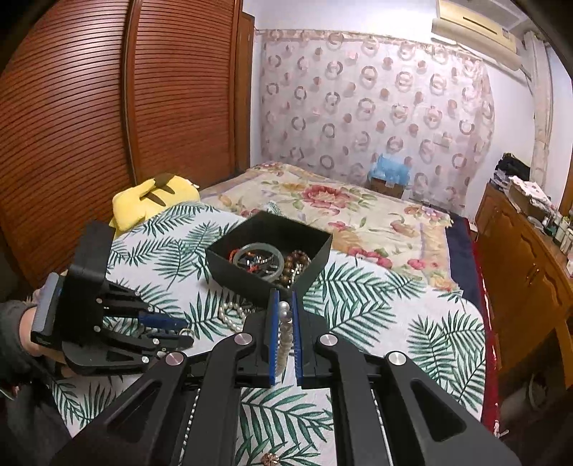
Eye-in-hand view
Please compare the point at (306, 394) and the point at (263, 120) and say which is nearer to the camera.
point at (306, 394)
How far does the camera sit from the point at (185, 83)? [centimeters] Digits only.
81.3
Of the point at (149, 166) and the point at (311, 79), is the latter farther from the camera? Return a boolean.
true
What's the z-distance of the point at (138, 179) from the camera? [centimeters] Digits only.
81.2
